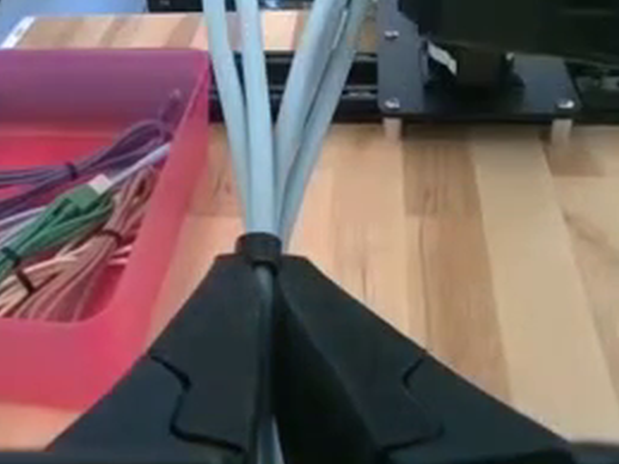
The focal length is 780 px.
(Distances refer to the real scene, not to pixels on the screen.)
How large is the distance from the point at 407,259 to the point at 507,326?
0.216 ft

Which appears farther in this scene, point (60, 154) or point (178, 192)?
point (60, 154)

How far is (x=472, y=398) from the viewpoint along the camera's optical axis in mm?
71

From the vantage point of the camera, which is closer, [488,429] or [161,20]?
[488,429]

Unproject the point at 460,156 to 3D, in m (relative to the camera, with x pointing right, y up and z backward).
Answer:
(0.095, 0.050, -0.517)

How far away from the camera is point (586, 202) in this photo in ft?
1.571

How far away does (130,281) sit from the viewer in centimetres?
35.9

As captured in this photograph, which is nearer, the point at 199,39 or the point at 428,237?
the point at 428,237

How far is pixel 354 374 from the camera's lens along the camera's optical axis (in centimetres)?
7.4

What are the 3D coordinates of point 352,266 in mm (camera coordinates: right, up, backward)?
(22, -18, -440)

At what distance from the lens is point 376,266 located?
43.9 centimetres

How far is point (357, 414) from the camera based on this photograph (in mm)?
68

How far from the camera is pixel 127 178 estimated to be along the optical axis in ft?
1.558

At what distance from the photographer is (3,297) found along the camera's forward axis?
0.417 m

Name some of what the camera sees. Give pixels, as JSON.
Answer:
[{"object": "white USB cable", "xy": [266, 37]}]

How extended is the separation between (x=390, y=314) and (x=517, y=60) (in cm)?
23.3

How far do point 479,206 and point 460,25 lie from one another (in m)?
0.332

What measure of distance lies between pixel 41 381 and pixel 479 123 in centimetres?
33.5
